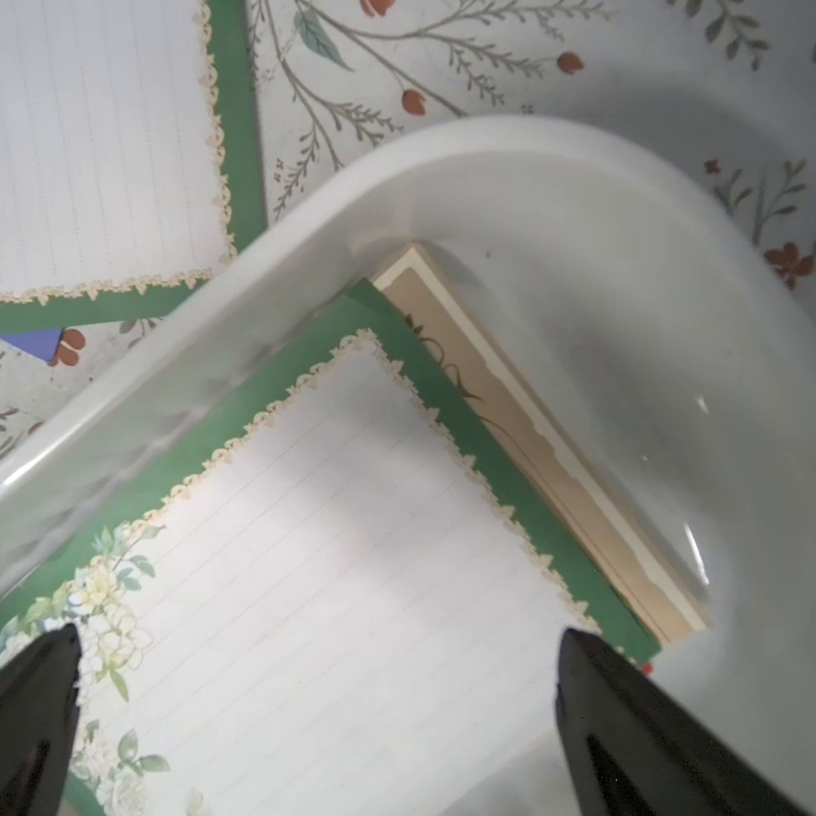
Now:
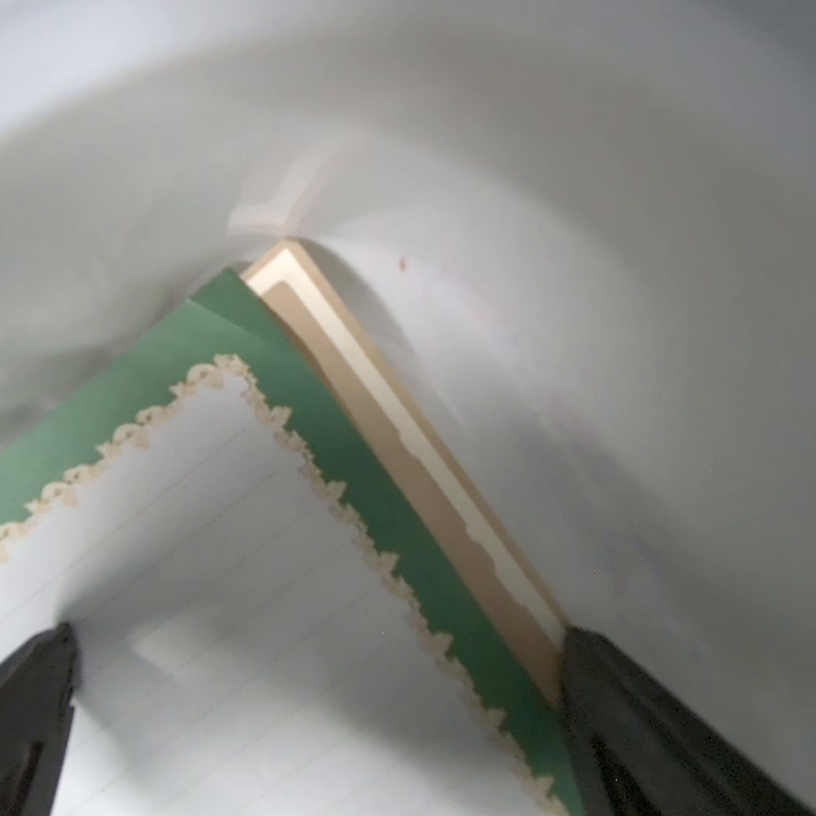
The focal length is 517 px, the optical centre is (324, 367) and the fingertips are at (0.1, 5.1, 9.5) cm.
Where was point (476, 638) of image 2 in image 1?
[530, 507]
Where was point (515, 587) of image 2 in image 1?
[569, 465]
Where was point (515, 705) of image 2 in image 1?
[559, 550]
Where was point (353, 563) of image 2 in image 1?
[446, 462]
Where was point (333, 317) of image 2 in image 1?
[443, 289]
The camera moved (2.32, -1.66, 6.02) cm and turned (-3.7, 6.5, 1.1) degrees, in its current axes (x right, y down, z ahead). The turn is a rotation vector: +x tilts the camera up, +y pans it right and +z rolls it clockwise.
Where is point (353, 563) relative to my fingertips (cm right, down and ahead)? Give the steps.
Same point in image 1: (446, 462)
Lens distortion: small
Without the rotation = (446, 462) rotated by (3.7, -6.5, -1.1) degrees = (386, 425)
Disparity in y = 425 - 563 = -138 px
Pixels from centre = 425 - 367 = 58 px
Depth = (focal length × move down - pixels from centre × move ahead) / disparity = (517 × (-1.66) - 58 × 6.02) / (-138) = (-858.22 - 349.16) / (-138) = -1207.38 / (-138) = 8.7 cm
Right of the camera ≈ 0.5 cm
Down from the camera ≈ 3.1 cm
From the fingertips = (right, down, depth) - fingertips = (0.5, 3.1, 8.7) - (0.1, 5.1, 9.5) = (0.4, -2.0, -0.8) cm
Is that point where the fingertips would close? no
